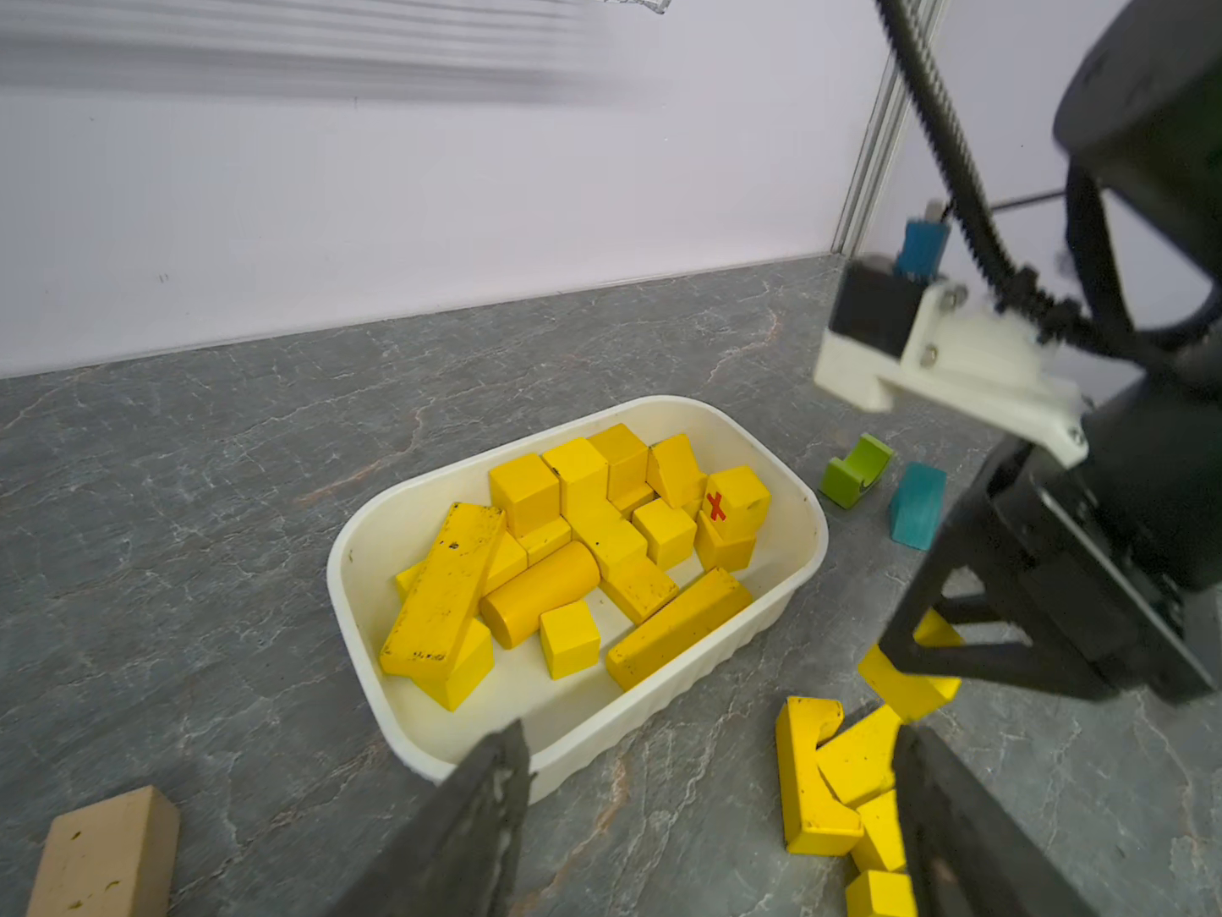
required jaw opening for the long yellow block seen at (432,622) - 3 centimeters
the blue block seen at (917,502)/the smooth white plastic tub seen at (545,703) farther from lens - the blue block
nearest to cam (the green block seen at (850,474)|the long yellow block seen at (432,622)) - the long yellow block
